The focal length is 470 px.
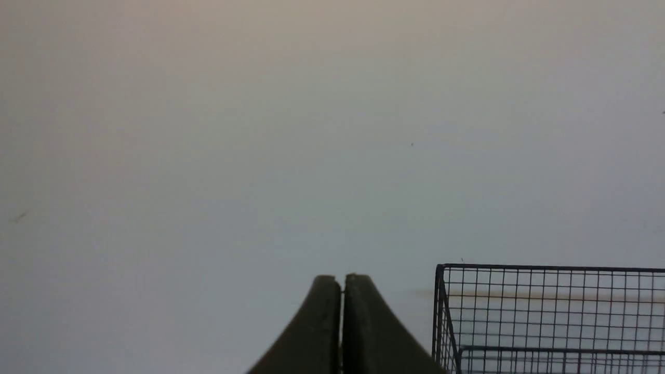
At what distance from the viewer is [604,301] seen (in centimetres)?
51.6

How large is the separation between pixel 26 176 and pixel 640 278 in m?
0.687

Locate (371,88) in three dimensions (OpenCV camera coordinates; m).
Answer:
(0.040, -0.112, 0.501)

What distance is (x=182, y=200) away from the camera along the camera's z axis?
0.521 meters

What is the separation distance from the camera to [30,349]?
21.61 inches

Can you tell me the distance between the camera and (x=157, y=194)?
52.1cm

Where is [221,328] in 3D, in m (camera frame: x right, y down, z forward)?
(-0.128, 0.154, 0.534)

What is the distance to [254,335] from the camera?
0.534m

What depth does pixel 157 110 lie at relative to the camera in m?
0.511

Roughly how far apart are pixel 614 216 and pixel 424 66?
26.2cm

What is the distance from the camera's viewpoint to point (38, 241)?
1.749 ft

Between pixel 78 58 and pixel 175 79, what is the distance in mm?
108

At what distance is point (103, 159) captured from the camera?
1.705 feet

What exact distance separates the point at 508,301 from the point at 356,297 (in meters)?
0.471

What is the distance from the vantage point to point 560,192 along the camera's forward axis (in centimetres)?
50.8

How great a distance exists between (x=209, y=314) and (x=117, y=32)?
0.323 meters

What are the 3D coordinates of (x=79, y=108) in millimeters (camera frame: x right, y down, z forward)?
(-278, -92, 514)

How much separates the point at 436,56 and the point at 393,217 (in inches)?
6.98
